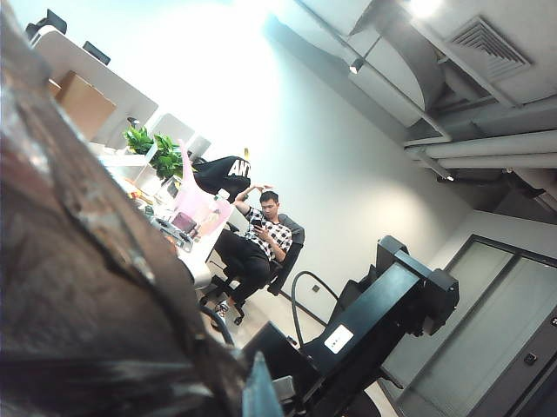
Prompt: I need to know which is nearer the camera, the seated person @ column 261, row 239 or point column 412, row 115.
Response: the seated person @ column 261, row 239

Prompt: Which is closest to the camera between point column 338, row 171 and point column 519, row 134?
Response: Going with point column 519, row 134.

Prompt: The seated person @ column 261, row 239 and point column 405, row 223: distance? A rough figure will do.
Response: I get 9 ft.

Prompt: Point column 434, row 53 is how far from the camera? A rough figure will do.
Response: The depth is 14 ft.

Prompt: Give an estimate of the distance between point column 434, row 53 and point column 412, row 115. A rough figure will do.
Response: Around 3 ft.

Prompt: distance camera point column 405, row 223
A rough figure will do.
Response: Estimated at 18 ft.

